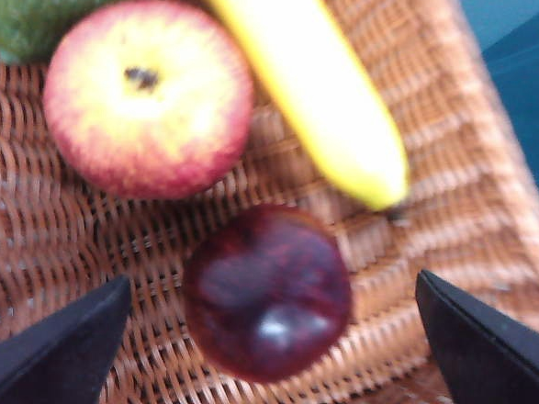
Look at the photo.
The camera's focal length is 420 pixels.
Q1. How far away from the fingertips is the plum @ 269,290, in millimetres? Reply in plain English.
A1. Measured from the fingertips, the plum @ 269,290 is 5 mm away.

